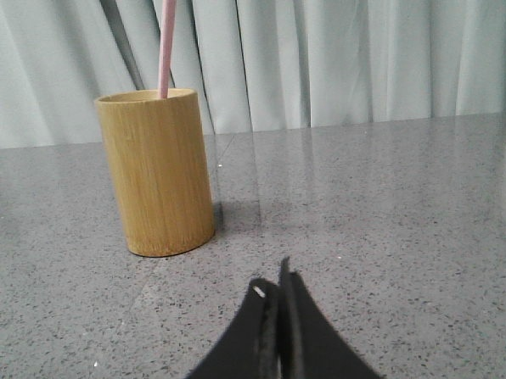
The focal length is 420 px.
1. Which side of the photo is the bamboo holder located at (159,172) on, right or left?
Left
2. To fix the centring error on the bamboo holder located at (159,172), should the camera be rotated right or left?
Left
